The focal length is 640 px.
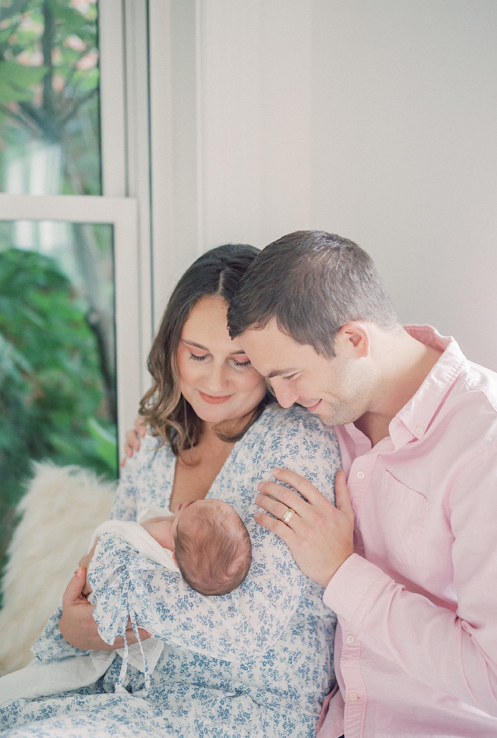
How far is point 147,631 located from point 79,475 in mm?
855

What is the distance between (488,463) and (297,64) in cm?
112

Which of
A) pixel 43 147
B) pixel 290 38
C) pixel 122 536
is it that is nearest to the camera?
pixel 122 536

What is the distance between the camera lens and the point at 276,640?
1.12 meters

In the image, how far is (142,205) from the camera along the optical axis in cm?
205

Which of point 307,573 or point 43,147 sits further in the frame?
point 43,147

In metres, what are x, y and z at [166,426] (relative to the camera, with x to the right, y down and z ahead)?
(-0.19, 0.14, 1.51)

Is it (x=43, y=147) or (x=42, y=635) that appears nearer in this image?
(x=42, y=635)

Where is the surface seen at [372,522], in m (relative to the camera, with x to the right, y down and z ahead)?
(0.23, 0.29, 1.18)

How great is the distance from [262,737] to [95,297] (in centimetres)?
138

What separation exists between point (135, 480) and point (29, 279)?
0.77 meters

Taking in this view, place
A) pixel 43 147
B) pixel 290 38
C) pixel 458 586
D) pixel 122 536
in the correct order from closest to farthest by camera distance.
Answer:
pixel 458 586
pixel 122 536
pixel 290 38
pixel 43 147

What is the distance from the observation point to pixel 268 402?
142cm

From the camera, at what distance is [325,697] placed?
1241 mm

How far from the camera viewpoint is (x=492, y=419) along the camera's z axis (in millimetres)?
994

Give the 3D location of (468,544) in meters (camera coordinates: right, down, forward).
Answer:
(0.34, 0.27, 0.96)

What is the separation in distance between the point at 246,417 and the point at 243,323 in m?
0.35

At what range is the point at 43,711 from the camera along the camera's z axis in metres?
1.22

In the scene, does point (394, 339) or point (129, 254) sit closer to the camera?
point (394, 339)

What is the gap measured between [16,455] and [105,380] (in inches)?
14.1

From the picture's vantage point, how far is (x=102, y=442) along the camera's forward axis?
2.12m

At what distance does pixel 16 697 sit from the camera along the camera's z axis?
1.27 m

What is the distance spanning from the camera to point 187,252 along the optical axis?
189 cm
